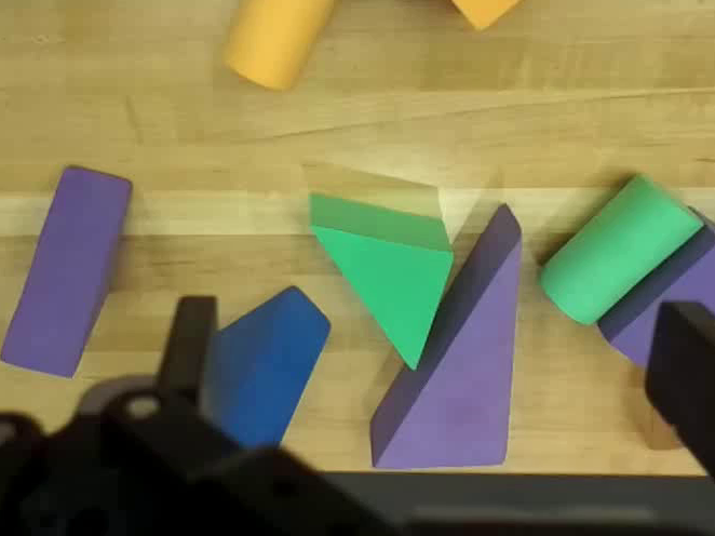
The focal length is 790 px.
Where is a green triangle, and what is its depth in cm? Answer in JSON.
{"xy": [393, 268], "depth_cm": 39.3}
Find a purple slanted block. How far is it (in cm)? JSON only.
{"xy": [67, 273], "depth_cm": 39.5}
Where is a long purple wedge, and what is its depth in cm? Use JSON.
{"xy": [458, 372], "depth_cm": 41.9}
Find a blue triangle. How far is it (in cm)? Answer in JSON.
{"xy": [270, 361], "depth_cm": 41.2}
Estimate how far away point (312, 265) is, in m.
0.44
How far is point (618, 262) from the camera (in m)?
0.39
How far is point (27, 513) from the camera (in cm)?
10.3
